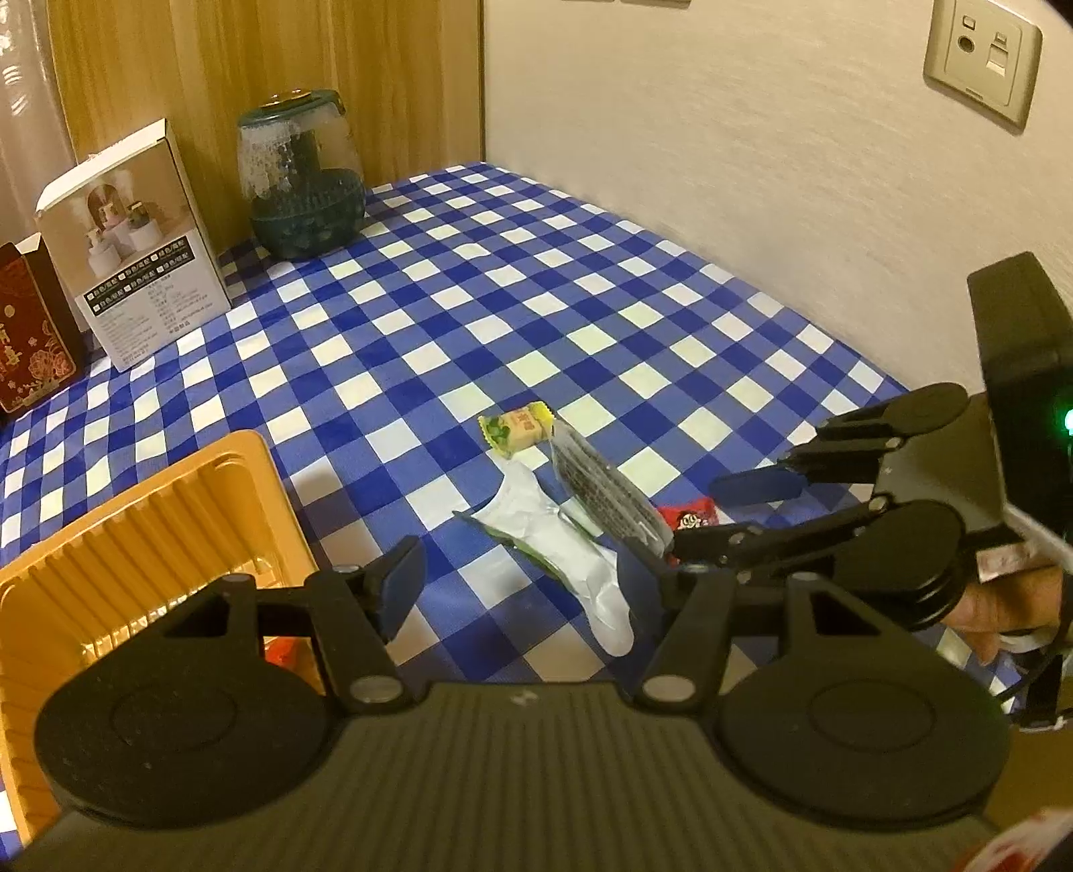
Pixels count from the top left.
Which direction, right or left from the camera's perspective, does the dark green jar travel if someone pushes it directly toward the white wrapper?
right

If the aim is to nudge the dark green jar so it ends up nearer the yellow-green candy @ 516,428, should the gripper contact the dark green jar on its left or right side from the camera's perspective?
left

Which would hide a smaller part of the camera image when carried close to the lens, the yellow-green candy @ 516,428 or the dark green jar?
the yellow-green candy

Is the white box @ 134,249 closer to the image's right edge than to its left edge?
no

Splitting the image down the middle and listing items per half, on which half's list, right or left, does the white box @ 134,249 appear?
left

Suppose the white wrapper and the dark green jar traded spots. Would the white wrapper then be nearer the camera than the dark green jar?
no

